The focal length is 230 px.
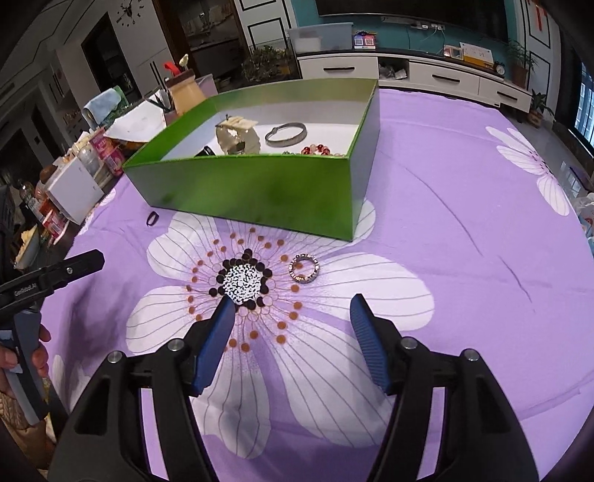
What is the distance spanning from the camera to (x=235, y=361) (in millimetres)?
133

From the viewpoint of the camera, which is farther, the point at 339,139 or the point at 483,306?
the point at 339,139

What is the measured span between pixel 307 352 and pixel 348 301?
4.3cm

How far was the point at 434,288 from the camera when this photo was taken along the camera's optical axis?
134mm

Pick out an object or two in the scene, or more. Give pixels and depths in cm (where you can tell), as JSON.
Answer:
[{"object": "studded silver ring", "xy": [304, 268]}, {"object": "white TV cabinet", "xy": [427, 74], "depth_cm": 112.2}]

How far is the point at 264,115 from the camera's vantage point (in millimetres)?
322

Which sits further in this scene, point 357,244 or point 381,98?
point 381,98

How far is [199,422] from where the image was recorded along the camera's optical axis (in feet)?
0.35

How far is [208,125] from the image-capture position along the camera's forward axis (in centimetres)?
33.7

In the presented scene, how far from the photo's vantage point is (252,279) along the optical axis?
170mm

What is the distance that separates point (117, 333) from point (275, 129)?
32.8 centimetres

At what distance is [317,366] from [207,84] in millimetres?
610

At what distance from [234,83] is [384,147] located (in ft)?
11.48

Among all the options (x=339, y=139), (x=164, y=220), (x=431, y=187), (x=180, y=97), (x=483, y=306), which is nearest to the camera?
(x=483, y=306)

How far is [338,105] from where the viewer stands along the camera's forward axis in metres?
0.27

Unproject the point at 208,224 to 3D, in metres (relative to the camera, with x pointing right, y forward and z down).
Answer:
(-0.086, 0.219, -0.016)

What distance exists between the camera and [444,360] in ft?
0.21

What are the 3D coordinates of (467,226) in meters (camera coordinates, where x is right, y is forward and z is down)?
(0.149, 0.155, -0.012)
